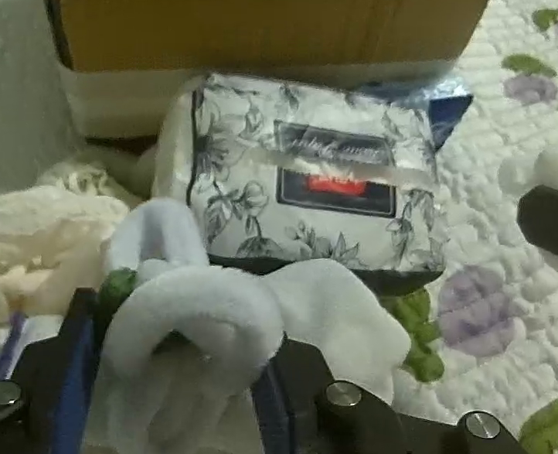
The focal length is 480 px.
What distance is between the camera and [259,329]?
9.0 cm

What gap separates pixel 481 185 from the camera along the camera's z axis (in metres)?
0.26

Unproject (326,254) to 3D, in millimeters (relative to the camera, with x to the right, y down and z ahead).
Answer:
(17, 10, 167)

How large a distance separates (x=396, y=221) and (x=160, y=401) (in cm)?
11.1

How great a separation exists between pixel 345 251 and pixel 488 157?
15.9 cm

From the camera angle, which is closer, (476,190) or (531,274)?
(531,274)

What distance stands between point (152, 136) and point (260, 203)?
9.9cm

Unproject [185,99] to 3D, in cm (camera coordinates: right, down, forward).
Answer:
(-3.7, -5.1, 18.3)

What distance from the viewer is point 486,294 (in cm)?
21.9

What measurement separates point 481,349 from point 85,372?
177 millimetres

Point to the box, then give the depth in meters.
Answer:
(250,26), 0.192 meters

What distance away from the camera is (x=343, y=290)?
13.2cm

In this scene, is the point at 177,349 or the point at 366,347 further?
the point at 366,347

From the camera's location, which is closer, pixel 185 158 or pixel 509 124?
pixel 185 158

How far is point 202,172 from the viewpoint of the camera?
16.4cm

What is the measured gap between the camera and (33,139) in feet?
0.73

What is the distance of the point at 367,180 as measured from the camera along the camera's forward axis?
0.18 metres

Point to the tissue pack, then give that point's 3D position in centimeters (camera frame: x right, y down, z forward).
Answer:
(316, 181), at (1.4, -1.6, 17.2)

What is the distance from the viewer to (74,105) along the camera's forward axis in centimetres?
20.8
